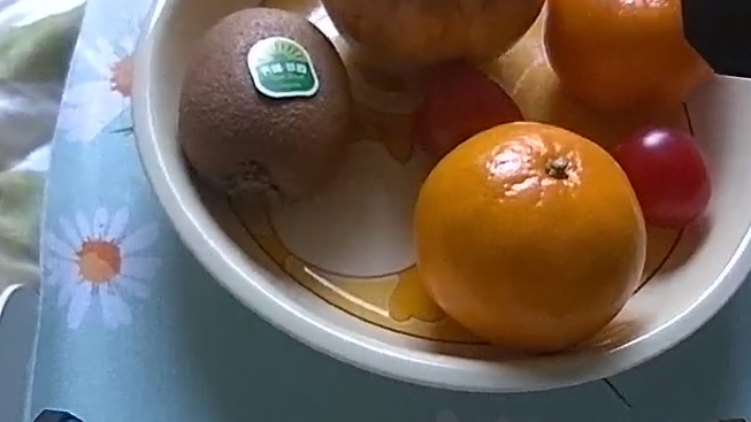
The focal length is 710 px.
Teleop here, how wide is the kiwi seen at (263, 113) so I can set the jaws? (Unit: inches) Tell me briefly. The true width of the kiwi seen at (263, 113) is 1.8 inches.
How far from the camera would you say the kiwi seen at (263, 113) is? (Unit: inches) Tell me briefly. The kiwi seen at (263, 113) appears at a camera distance of 7.1 inches.
